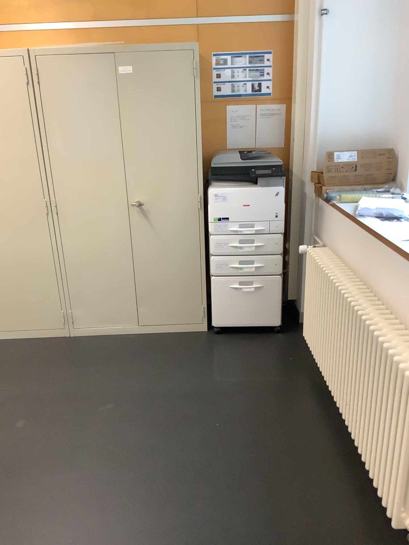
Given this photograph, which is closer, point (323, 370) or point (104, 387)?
point (323, 370)

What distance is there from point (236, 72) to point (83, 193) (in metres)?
1.38

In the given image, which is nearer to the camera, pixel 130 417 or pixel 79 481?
pixel 79 481

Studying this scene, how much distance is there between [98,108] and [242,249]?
128 centimetres

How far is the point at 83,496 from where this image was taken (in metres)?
1.89

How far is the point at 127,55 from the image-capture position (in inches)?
106

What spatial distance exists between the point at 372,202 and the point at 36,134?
2066 mm

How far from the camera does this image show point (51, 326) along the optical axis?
327 cm

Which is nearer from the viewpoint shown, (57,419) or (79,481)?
(79,481)

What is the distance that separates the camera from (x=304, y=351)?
297 centimetres

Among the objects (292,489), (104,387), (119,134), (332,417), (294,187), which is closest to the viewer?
(292,489)

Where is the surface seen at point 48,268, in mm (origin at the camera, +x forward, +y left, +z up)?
(3135, 1069, -12)

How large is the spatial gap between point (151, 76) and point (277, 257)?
4.56 ft

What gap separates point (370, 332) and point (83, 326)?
2.18 metres

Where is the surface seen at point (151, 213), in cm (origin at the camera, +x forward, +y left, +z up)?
(302, 35, 36)

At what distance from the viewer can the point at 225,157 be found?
3.19m

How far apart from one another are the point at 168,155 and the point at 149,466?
71.8 inches

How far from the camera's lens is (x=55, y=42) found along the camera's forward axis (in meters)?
3.12

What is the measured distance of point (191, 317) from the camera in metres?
3.28

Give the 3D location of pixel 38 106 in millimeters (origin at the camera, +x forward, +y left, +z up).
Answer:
(2785, 1015, 984)

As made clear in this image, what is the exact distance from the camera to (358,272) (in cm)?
232

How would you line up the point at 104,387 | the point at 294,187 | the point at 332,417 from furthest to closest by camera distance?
1. the point at 294,187
2. the point at 104,387
3. the point at 332,417

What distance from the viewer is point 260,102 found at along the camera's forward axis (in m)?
3.26
